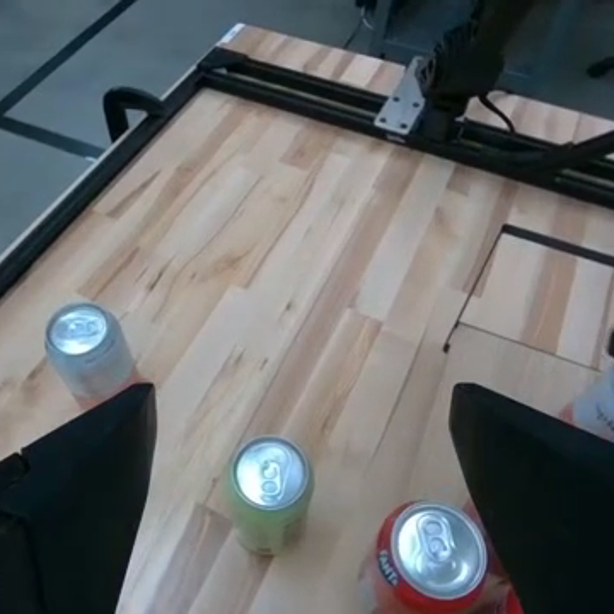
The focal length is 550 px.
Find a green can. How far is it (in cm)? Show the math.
Position in the image: (270, 478)
Endpoints: (229, 495), (311, 495)
Size in pixels = 311 - 229 = 82 px
True size ≈ 5.8 cm
Distance = focal length × true size / size in pixels = 550 × 5.8 / 82 = 38.9 cm
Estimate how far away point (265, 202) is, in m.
0.73
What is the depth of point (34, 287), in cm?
64.7
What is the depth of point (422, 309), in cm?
62.8
